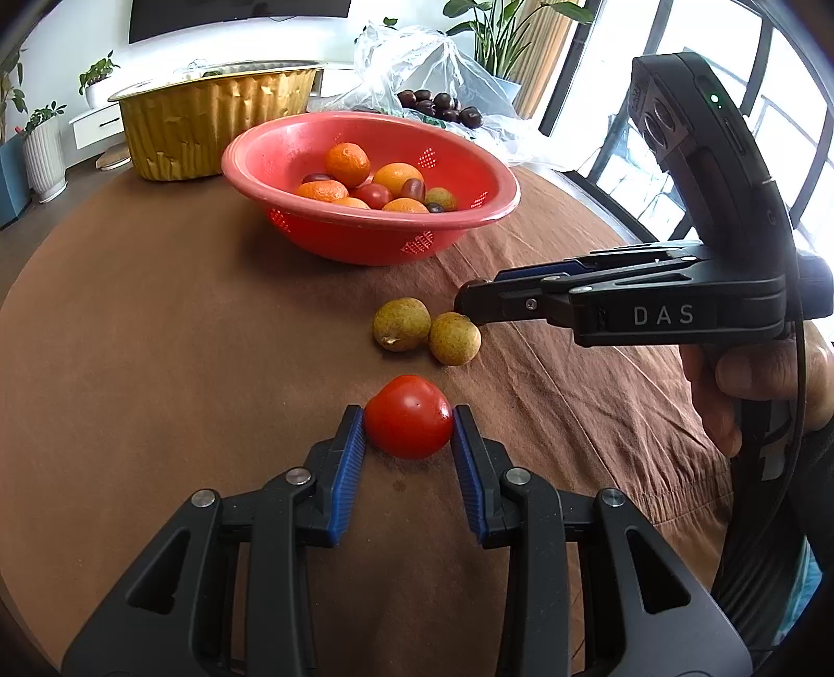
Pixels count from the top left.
Q: Would shoving the gold foil tub located at (181,125) leftward bring it closer to the middle of the picture?
[a] yes
[b] no
A: b
Q: Turned upside down by a half turn, would the image show the red plastic bowl located at (267,161) in its left half?
[a] yes
[b] no
A: b
Q: Splitting the photo down the middle, which half would be wrong to throw away if the part of the gold foil tub located at (181,125) is needed, right or left?
[a] right
[b] left
A: b
